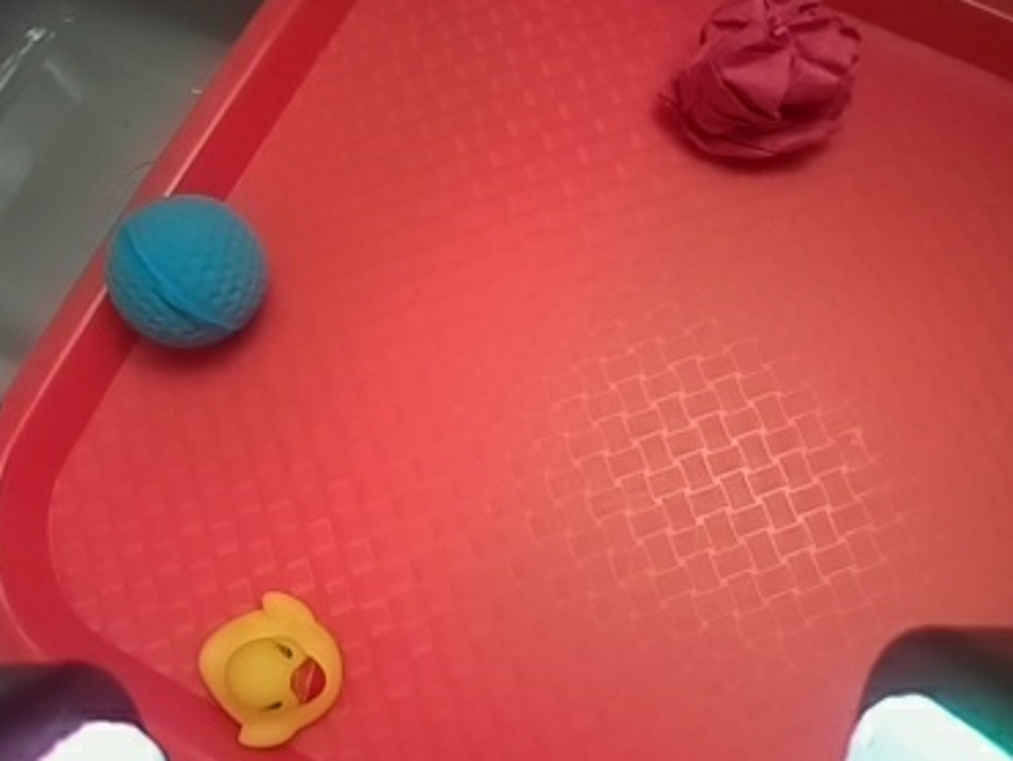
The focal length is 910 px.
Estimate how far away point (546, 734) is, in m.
0.22
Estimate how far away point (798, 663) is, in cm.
22.1
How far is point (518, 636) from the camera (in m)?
0.23
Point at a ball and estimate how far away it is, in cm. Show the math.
Position in the image: (187, 266)
Endpoints: (108, 272), (266, 272)
Span in pixels = 266 − 108 = 158 px
Physical span ≈ 4.1 cm
Distance from the camera = focal length × physical span / span in pixels = 910 × 4.1 / 158 = 23.6 cm
